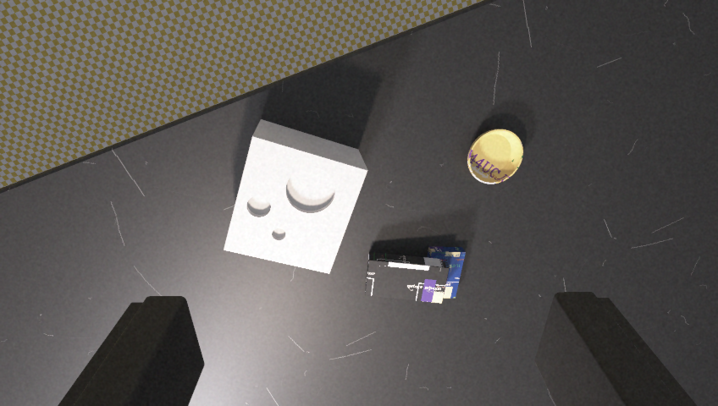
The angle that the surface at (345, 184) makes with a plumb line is 90 deg.
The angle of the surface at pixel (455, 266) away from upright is 90 deg.
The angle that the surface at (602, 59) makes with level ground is 0 deg.
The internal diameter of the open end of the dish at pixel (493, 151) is 5cm.
